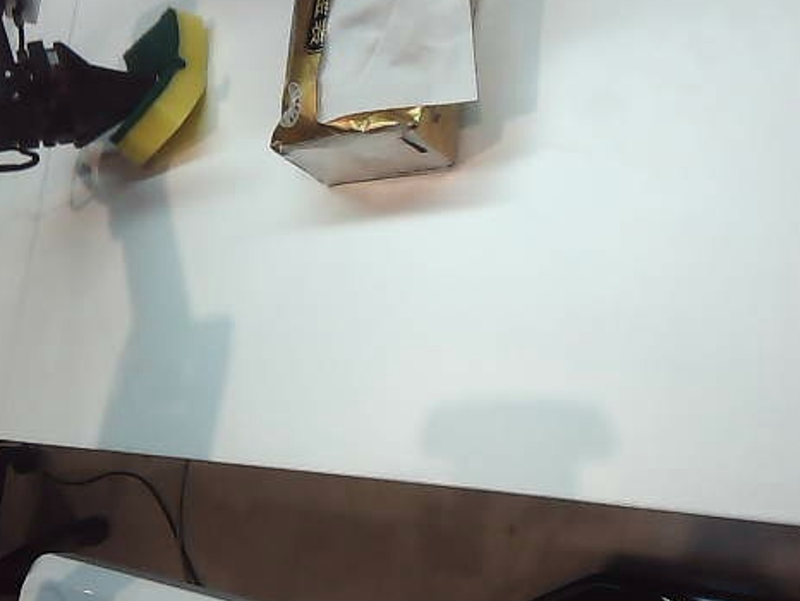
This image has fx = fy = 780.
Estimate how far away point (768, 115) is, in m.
0.343
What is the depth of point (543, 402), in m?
0.382
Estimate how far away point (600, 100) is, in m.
0.393
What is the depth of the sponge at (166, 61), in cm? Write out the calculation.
Physical size ≈ 11.1 cm
Edges: (152, 157), (174, 9)
Apparent size = √((174 − 152)² + (157 − 9)²) = 150 px
Depth = focal length × physical size ÷ apparent size = 780 × 11.1 ÷ 150 = 57.7 cm
